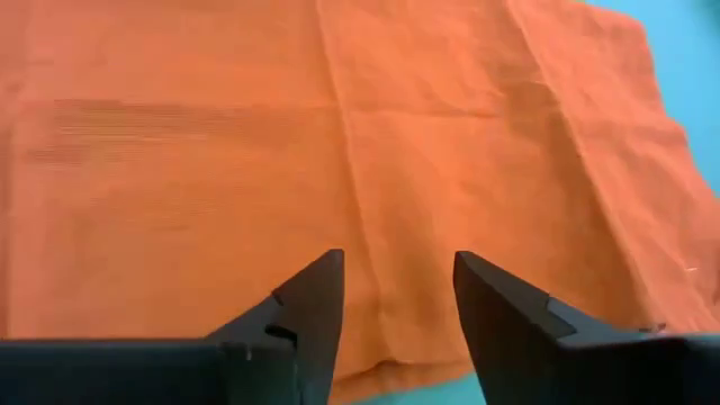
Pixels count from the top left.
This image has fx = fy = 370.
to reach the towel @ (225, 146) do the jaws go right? No.
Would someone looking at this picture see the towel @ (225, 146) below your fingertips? No.
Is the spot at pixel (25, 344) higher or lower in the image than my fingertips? Lower.
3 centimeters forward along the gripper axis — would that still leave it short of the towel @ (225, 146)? Yes.
